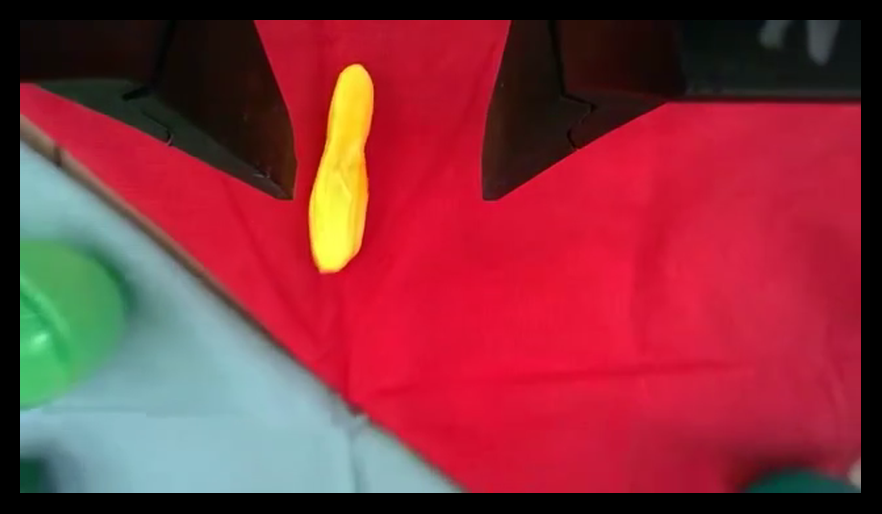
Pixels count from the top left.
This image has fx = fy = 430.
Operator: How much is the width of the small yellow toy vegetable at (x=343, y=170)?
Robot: 1.5cm
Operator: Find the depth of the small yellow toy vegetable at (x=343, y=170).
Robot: 13.2cm
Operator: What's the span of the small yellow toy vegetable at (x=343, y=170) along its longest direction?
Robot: 6.6cm
